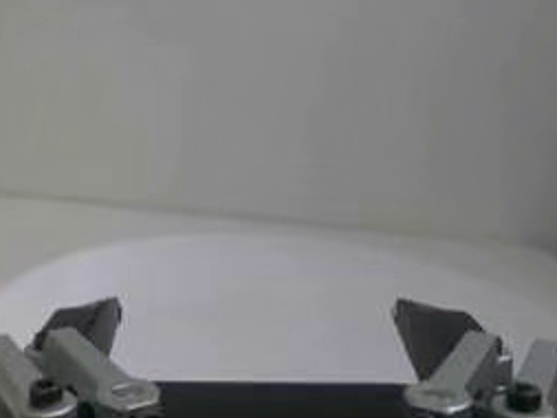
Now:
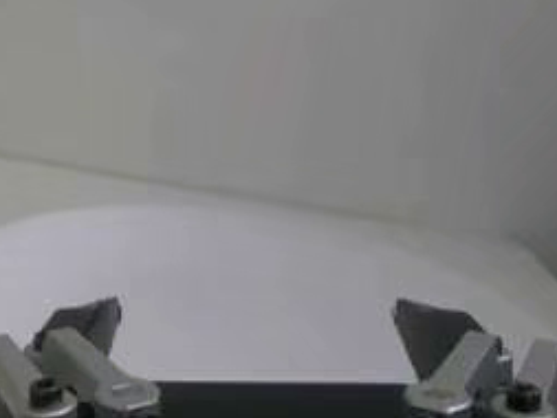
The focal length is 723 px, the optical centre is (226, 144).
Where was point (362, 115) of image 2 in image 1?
[378, 133]
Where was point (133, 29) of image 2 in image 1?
[148, 65]
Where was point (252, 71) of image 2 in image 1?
[267, 97]
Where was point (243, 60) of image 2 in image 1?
[257, 87]
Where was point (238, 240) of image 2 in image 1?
[268, 265]
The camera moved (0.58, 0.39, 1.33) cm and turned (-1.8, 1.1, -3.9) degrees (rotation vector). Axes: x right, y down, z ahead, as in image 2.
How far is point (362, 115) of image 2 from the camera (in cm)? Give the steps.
Match in image 1: (378, 133)
Lens distortion: small
Without the rotation = (378, 133) rotated by (1.8, -1.1, 3.9) degrees = (365, 120)
Disparity in y = 120 - 115 = 5 px, too small to triangulate
Depth ≈ 64.9 cm
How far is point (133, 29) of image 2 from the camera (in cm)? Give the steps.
Match in image 1: (148, 65)
Lens distortion: small
Without the rotation = (148, 65) rotated by (1.8, -1.1, 3.9) degrees = (140, 36)
Disparity in x = 140 - 133 = 7 px, too small to triangulate
Depth ≈ 65.0 cm
